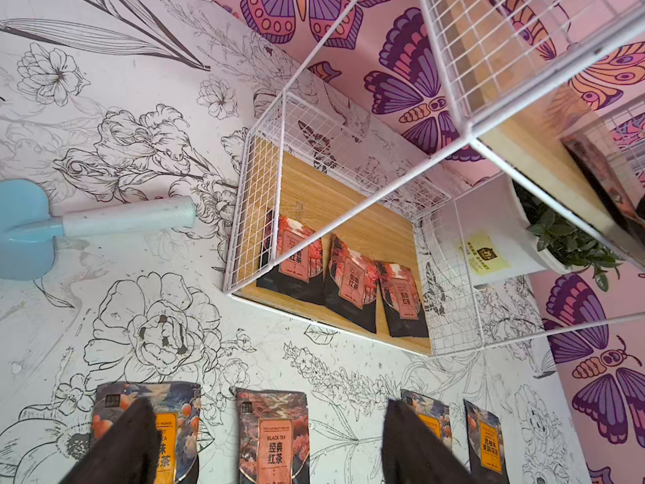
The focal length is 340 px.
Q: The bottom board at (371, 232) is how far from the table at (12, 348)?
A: 0.392 metres.
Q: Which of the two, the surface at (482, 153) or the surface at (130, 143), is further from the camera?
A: The surface at (130, 143).
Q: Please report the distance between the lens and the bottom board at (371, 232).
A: 0.477 metres.
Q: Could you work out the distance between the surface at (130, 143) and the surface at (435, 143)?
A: 0.594 metres.
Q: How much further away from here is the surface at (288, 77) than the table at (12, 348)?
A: 0.307 metres.
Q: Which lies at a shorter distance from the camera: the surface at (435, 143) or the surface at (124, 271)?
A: The surface at (124, 271).
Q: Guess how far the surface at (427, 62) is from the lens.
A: 0.580 metres.
